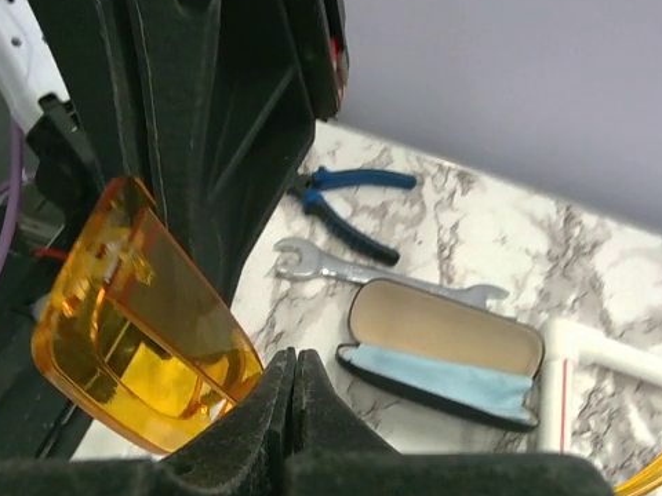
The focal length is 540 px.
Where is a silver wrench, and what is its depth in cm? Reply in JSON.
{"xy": [313, 263], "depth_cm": 48.9}
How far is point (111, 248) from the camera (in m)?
0.100
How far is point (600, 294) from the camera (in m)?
0.531
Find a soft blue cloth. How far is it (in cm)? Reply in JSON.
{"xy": [491, 391], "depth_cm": 42.9}
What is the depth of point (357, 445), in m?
0.081
